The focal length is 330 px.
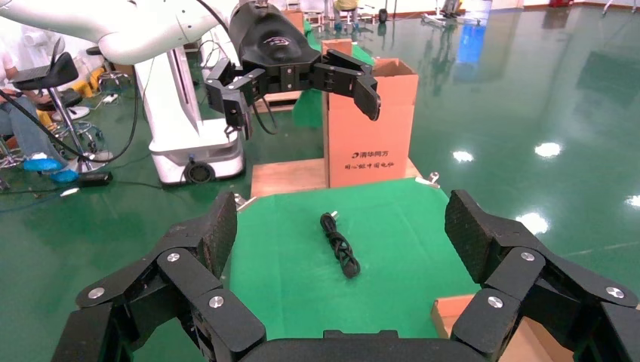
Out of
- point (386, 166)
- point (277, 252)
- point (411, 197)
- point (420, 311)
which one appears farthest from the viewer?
point (386, 166)

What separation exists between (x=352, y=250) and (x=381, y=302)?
0.506 feet

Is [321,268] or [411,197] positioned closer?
[321,268]

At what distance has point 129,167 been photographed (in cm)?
269.4

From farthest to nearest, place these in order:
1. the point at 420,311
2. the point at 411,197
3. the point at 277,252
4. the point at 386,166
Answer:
the point at 386,166
the point at 411,197
the point at 277,252
the point at 420,311

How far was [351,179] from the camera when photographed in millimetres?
1688

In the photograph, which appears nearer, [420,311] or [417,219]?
[420,311]

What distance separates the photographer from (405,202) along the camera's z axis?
910 mm

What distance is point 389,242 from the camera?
787 millimetres

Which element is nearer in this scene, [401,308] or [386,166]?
[401,308]

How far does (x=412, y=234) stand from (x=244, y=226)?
428 mm

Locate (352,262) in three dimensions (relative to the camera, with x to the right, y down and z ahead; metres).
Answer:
(0.068, 0.173, 0.727)

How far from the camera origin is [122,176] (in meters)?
2.597

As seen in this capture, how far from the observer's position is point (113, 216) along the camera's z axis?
2202mm

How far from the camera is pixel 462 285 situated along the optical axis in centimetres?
67.3

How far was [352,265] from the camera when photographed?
719 millimetres

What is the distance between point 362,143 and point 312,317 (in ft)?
3.460

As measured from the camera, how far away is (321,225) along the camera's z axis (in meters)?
0.846

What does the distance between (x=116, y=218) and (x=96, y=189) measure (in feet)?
1.560

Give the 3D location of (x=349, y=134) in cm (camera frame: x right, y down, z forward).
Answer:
(12.5, -23.2, 152.7)

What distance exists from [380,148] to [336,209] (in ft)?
2.483

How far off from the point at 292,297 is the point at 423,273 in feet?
0.925

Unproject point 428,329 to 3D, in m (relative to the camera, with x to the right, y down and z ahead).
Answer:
(0.193, 0.264, 0.595)
